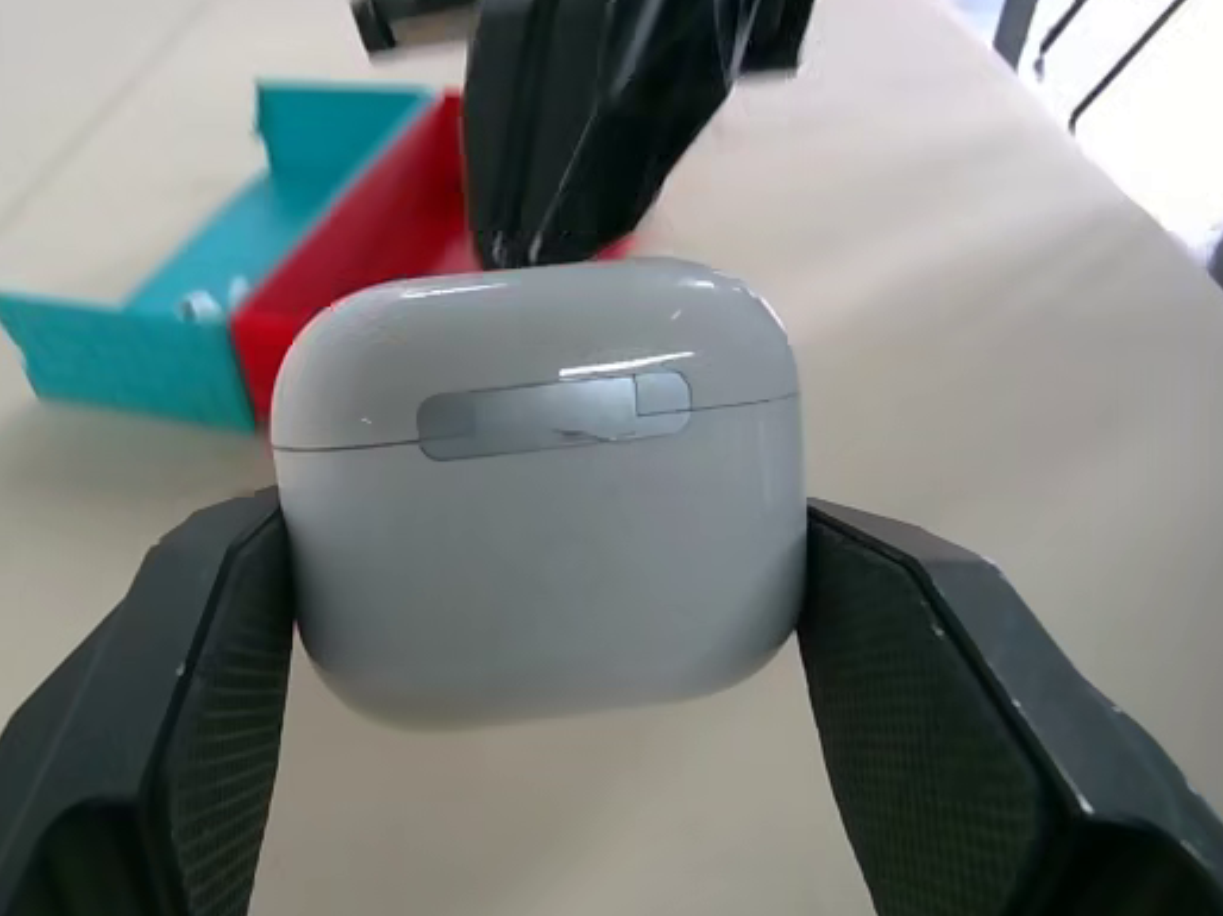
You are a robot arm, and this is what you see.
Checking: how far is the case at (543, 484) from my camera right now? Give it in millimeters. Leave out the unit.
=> 89
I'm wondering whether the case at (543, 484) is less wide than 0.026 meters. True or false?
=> False
